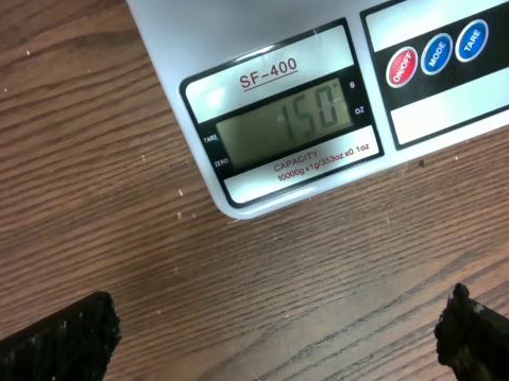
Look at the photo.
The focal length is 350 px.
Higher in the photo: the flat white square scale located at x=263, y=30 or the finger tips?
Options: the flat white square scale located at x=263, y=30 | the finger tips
the flat white square scale located at x=263, y=30
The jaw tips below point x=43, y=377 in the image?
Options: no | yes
no
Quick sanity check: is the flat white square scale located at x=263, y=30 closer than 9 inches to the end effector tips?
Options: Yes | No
Yes
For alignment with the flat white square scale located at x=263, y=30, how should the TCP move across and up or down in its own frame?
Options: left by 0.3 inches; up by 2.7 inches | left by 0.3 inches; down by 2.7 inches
left by 0.3 inches; up by 2.7 inches
